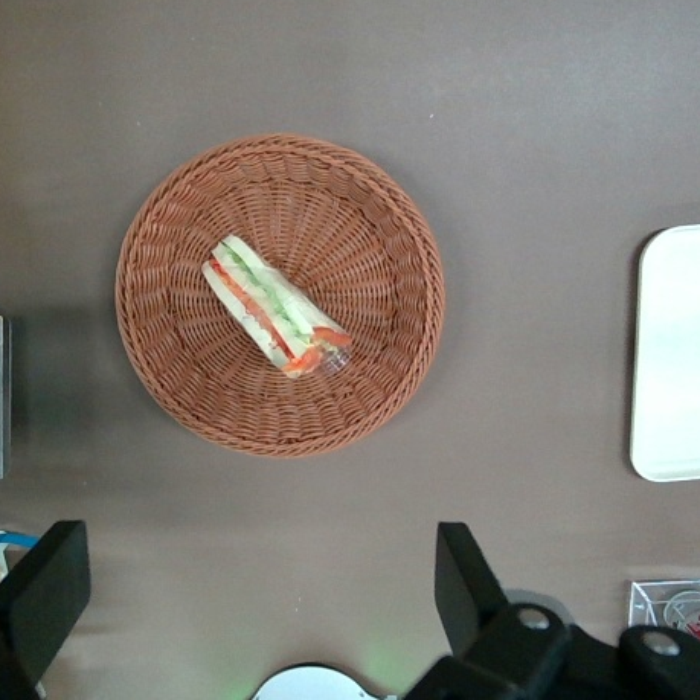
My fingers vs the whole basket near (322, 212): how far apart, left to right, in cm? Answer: 2.5 cm to the right.
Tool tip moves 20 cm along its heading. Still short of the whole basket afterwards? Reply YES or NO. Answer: YES.
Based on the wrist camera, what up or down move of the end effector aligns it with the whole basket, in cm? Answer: 10.6 cm up.
